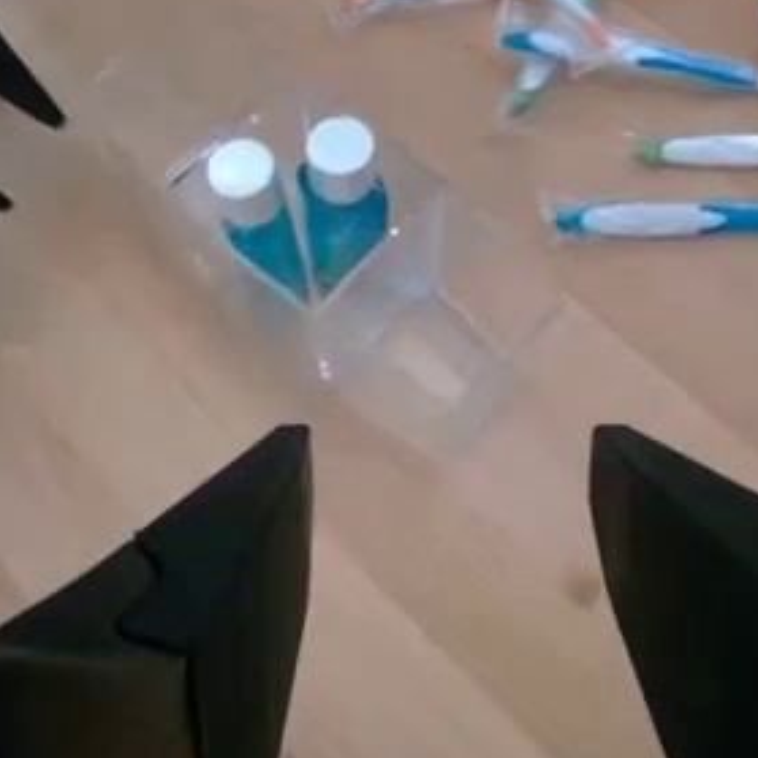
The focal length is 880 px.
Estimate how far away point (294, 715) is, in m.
0.311
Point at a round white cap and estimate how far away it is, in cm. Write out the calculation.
Location: (338, 145)
Opposite edges: (342, 118), (342, 202)
Size in the image = 202 - 118 = 84 px
Real size ≈ 2.8 cm
Depth = focal length * real size / size in the image = 880 * 2.8 / 84 = 29.3 cm
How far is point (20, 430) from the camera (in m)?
0.351
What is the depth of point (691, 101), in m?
0.408
